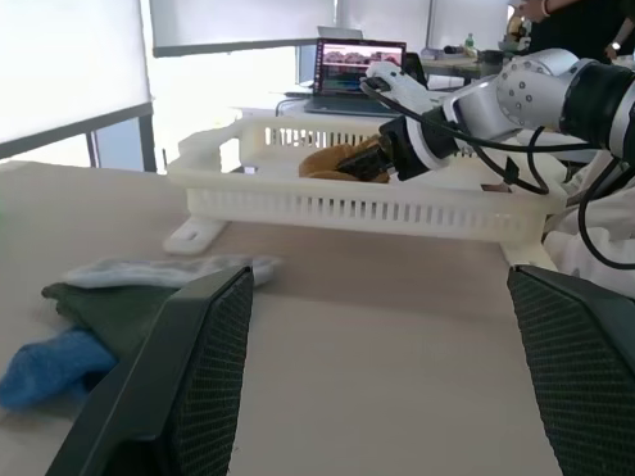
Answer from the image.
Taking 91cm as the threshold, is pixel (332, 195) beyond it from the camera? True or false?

false

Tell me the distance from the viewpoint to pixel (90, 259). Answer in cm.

Looks like 50.2cm.

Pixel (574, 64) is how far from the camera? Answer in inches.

It's 14.8in away.

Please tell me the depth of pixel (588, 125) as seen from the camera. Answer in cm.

About 36.1cm.

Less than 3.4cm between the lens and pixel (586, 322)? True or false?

false

